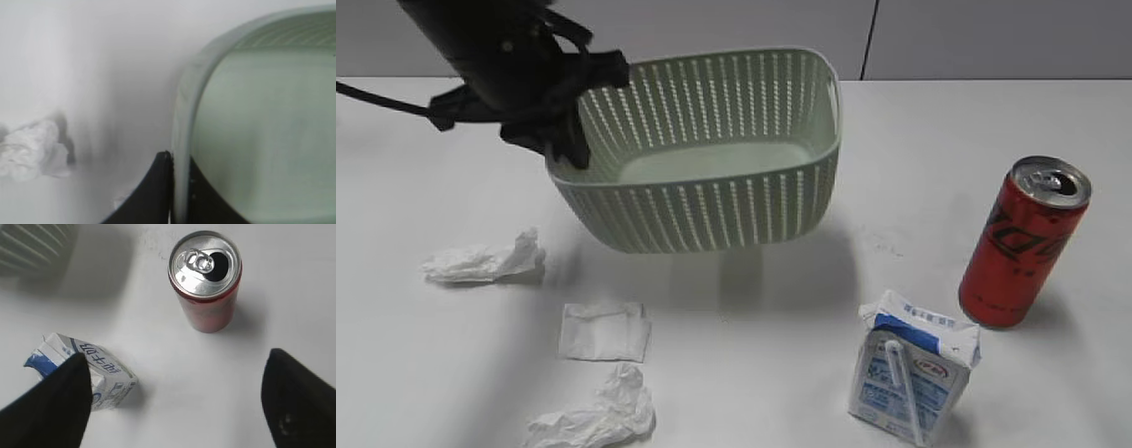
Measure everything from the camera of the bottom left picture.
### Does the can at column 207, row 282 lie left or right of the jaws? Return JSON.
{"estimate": "right"}

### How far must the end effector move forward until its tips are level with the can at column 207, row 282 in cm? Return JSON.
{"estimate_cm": 12.3}

